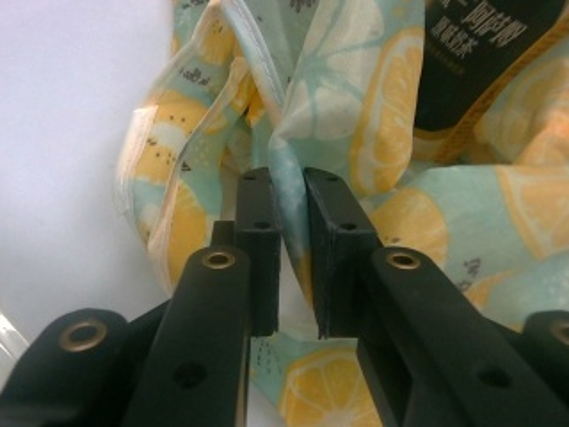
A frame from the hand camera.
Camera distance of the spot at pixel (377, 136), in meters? About 0.106 meters.
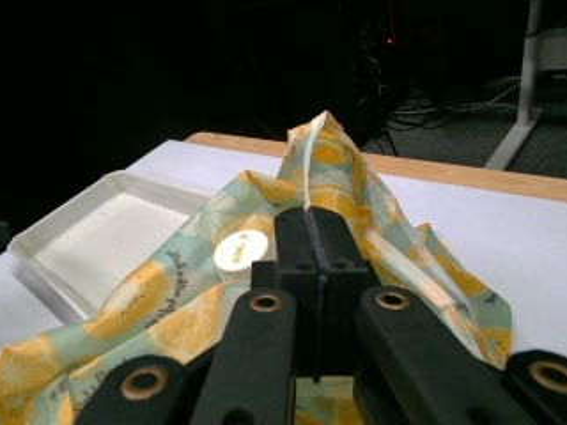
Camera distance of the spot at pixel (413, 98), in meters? About 2.067 meters.
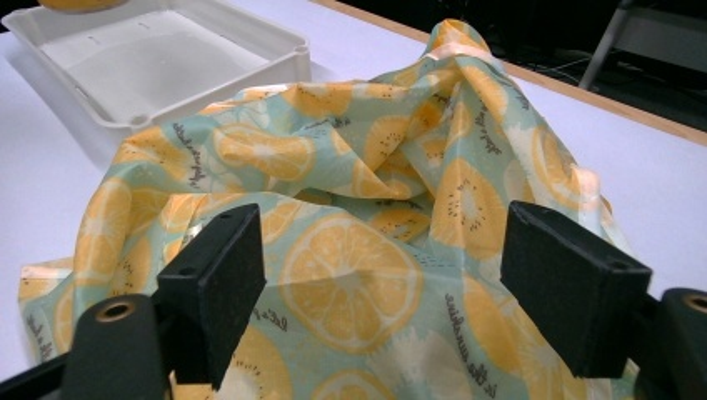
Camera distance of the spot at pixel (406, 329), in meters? About 0.119 meters.
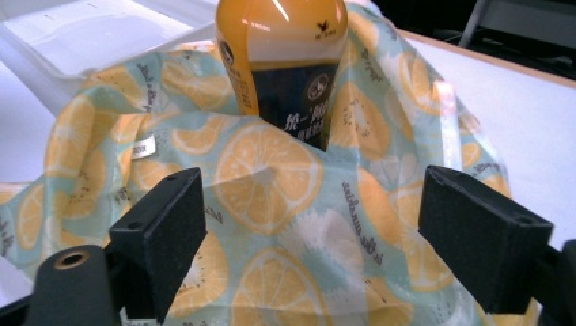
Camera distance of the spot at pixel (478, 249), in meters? About 0.069 meters.
